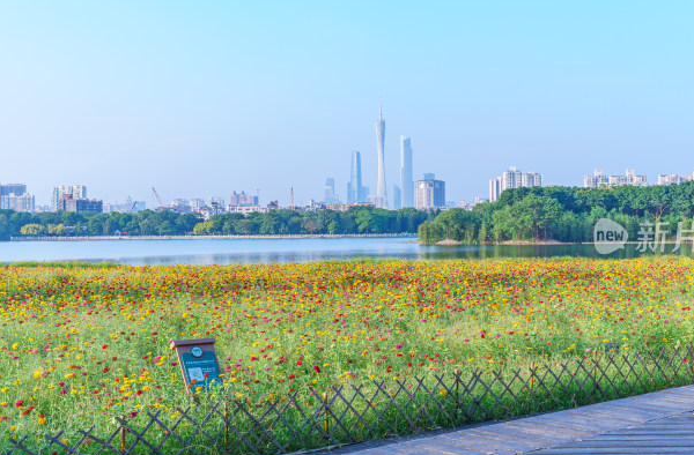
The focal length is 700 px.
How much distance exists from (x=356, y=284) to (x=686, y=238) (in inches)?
2831

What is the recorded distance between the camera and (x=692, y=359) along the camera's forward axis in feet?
26.8

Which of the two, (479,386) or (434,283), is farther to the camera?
(434,283)

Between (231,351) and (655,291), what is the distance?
33.9ft

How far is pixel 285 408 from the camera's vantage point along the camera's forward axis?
215 inches

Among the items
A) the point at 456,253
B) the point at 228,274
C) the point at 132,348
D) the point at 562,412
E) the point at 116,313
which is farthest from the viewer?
the point at 456,253

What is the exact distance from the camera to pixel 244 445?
552 centimetres

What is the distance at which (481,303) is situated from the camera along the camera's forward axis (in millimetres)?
13587

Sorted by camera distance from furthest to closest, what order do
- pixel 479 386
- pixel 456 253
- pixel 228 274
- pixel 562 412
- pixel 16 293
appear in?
pixel 456 253 → pixel 228 274 → pixel 16 293 → pixel 479 386 → pixel 562 412

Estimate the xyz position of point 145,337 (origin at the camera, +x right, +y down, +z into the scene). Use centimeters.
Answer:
(-277, 152, 980)

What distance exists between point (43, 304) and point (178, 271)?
9.05m

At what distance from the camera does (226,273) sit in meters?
20.9

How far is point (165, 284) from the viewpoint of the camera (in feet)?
56.4

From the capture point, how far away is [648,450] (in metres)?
4.46

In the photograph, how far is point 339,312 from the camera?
1185cm

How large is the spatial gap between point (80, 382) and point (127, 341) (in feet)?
5.88

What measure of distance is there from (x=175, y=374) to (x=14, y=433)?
2.15m

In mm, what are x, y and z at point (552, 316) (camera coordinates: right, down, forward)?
(3436, 1503, 11545)

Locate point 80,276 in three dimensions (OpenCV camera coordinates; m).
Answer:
(-7.94, 1.48, 21.43)

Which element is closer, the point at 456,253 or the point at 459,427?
the point at 459,427

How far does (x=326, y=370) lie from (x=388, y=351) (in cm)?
111

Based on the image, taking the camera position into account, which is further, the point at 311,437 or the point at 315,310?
the point at 315,310

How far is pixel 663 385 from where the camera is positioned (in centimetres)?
773
